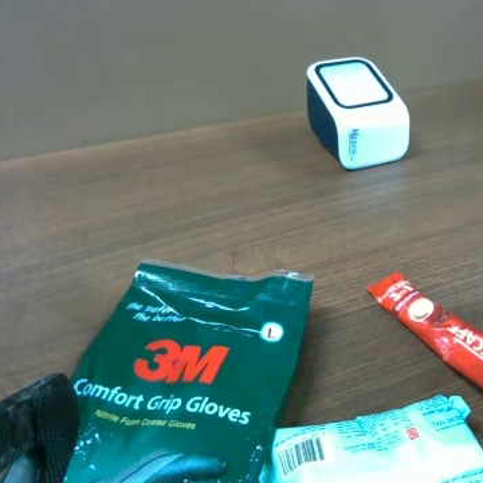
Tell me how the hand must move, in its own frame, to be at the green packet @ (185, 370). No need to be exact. You'd move 7 cm left, 11 cm down and 13 cm forward.
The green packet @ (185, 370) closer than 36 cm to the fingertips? Yes
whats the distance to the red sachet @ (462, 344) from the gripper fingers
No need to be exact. 20 cm in a straight line.
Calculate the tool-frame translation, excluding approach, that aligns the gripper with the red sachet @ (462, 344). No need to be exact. To line the gripper up with the red sachet @ (462, 344) in its own frame, it should move 10 cm right and 10 cm down.
